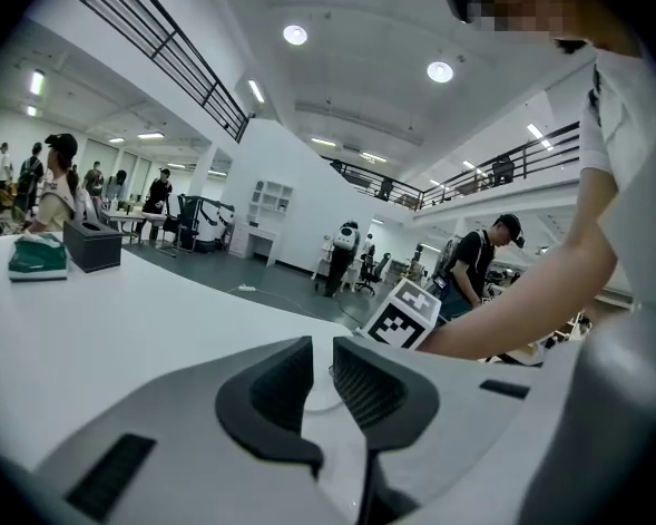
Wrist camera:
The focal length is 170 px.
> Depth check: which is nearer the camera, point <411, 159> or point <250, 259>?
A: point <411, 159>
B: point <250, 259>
B
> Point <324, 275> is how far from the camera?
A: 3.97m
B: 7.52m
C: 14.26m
A
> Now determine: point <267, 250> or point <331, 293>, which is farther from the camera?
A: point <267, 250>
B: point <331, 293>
A
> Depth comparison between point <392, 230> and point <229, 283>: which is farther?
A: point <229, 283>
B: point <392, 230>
B
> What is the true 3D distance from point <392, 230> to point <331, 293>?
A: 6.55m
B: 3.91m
B
